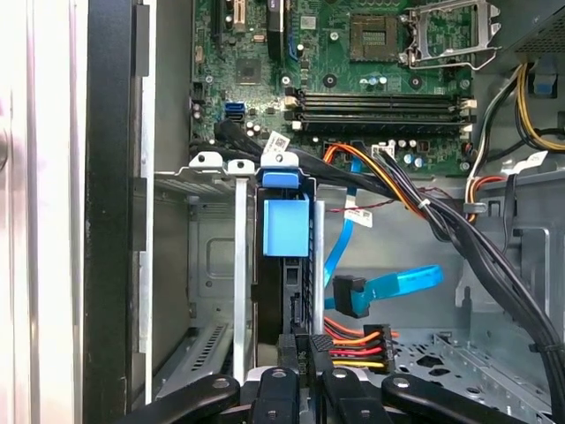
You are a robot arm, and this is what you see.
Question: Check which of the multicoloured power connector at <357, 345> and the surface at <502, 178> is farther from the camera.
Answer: The surface at <502, 178>.

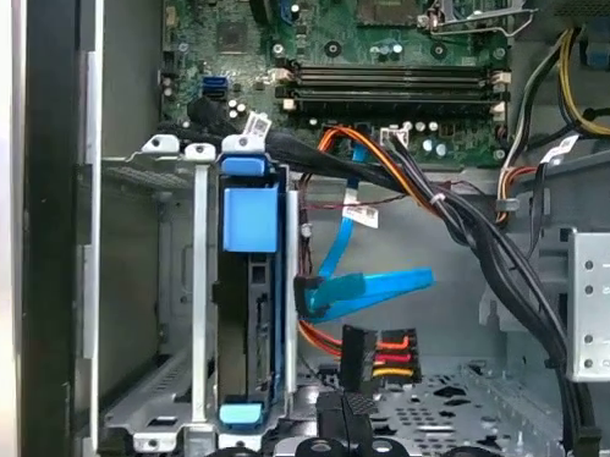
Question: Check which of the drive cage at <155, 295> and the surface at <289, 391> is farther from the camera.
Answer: The drive cage at <155, 295>.

